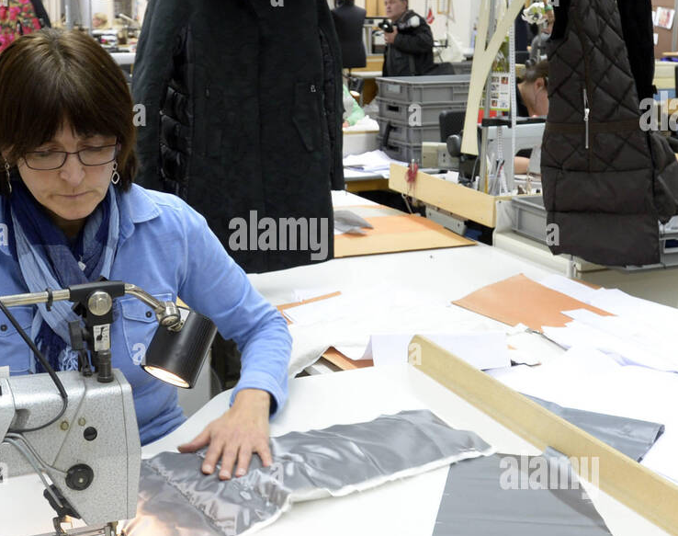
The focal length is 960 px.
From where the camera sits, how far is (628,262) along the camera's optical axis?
2.79 meters

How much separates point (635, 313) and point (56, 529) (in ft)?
5.39

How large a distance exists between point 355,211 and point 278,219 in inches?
36.3

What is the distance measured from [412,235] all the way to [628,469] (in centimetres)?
199

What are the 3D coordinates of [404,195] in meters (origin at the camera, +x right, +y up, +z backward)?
(0.27, 0.30, -4.05)

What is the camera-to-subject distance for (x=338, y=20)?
22.2 ft

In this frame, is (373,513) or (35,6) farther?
(35,6)

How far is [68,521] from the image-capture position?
4.17ft

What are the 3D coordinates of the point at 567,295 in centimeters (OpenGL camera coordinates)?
(61, -7, -261)

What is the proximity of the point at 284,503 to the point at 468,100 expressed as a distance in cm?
221

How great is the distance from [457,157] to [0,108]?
2695 mm

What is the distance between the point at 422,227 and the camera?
3.48 m

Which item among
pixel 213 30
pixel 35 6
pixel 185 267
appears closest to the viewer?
pixel 185 267

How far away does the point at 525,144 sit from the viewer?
3.70 metres

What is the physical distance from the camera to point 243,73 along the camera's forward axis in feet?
9.00

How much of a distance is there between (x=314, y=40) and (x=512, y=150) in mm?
912

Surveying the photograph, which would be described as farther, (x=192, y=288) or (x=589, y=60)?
(x=589, y=60)

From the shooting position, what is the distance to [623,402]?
6.17 feet

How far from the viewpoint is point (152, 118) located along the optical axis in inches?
105

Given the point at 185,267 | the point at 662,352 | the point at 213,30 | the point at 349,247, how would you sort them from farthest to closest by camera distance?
the point at 349,247, the point at 213,30, the point at 662,352, the point at 185,267

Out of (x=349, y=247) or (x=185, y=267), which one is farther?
(x=349, y=247)

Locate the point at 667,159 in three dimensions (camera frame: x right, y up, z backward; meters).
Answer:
(0.93, 0.31, -2.78)

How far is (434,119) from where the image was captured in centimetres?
480
